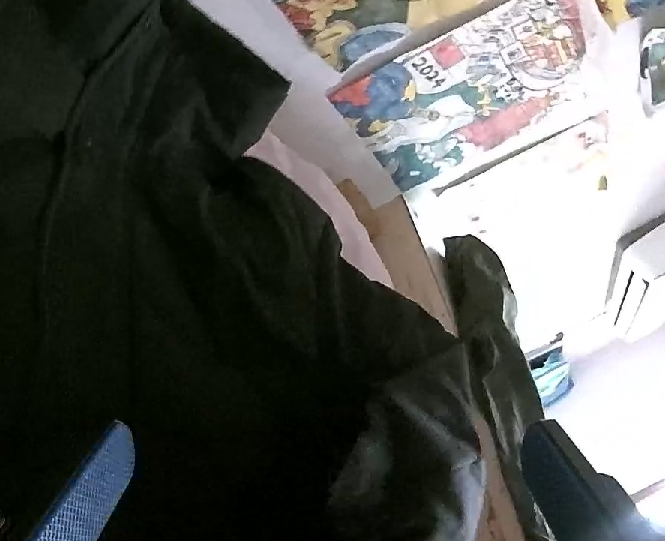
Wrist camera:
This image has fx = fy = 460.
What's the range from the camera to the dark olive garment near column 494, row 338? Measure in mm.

614 mm.

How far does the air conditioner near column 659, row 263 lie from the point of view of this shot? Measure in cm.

It's 114.9 cm away.

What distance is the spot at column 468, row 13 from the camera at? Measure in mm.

Close to 481 mm.

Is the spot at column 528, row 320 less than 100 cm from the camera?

no

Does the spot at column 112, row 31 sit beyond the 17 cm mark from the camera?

yes

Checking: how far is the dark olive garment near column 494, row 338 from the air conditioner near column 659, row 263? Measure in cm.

~94.9 cm

